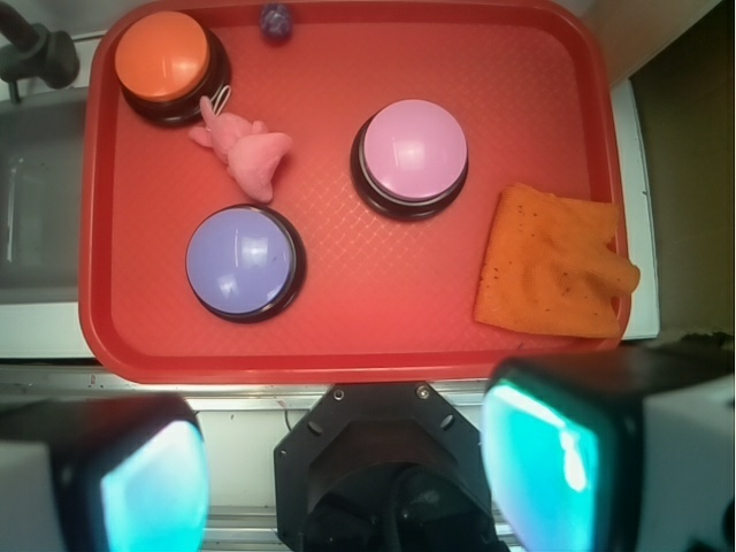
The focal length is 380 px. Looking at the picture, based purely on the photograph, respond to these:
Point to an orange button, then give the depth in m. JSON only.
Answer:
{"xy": [163, 55], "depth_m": 0.264}

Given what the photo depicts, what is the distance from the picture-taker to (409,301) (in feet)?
0.952

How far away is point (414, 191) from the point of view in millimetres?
259

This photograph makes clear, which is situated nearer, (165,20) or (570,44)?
(165,20)

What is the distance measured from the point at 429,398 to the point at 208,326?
0.566 feet

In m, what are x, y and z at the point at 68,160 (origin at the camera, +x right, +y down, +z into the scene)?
(-0.231, -0.099, 0.295)

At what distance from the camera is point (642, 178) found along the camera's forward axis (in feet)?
0.996

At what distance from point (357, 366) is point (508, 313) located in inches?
4.66

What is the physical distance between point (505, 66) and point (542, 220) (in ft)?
0.450

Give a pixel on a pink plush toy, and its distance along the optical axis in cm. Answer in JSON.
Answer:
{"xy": [246, 150], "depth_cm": 25.7}

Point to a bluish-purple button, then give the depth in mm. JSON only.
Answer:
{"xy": [242, 258], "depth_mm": 259}

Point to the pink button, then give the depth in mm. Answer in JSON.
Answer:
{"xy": [414, 150], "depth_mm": 261}

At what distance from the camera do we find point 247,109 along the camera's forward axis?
29.9cm

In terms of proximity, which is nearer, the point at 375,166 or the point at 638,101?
the point at 375,166

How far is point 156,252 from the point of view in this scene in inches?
11.41

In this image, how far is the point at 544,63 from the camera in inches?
12.04

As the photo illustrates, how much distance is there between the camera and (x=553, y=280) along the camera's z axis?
0.273 m

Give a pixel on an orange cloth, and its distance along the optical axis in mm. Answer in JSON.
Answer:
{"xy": [551, 265], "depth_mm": 274}

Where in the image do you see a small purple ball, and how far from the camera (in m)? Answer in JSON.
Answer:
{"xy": [275, 20], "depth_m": 0.283}

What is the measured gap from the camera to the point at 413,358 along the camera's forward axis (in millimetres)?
283

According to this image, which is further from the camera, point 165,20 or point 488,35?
point 488,35

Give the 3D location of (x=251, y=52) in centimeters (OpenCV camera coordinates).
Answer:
(-8.1, -18.8, 30.2)

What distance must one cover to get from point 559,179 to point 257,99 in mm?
252
